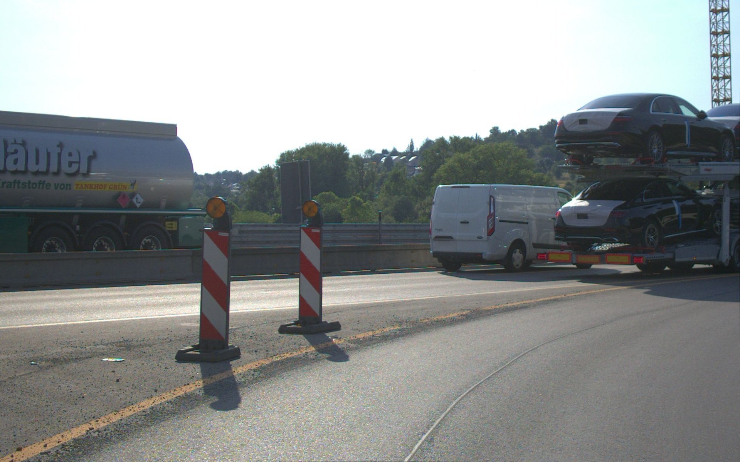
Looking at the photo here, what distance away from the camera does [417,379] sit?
11256 mm

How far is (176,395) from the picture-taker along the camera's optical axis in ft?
32.8

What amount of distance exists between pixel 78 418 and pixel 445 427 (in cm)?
249

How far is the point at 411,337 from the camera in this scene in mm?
14687

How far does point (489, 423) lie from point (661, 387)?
7.95 ft

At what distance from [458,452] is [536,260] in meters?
22.0

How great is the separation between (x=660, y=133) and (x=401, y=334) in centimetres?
1341

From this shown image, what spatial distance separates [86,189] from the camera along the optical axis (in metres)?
28.5

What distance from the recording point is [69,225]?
2838 centimetres

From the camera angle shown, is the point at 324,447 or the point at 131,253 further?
the point at 131,253

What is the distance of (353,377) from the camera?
11.3m

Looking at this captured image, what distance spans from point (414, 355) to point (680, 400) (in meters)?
3.43

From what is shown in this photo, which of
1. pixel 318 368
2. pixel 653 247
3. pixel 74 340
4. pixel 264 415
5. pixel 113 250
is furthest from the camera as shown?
pixel 113 250

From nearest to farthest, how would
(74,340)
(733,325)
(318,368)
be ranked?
1. (318,368)
2. (74,340)
3. (733,325)

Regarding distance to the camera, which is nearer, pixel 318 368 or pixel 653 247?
pixel 318 368

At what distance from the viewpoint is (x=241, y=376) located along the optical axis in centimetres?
1118

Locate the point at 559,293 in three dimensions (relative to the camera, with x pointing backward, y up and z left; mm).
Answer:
(-22307, -1128, -3248)

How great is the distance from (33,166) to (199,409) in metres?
19.3

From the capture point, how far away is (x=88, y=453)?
7.82 m

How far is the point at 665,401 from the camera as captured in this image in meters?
10.2

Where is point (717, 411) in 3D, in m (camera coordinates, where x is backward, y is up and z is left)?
(-9.80, -1.37, -2.60)

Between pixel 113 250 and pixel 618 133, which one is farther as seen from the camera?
pixel 113 250

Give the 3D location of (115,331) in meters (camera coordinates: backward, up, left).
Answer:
(-15.12, -1.19, 2.89)
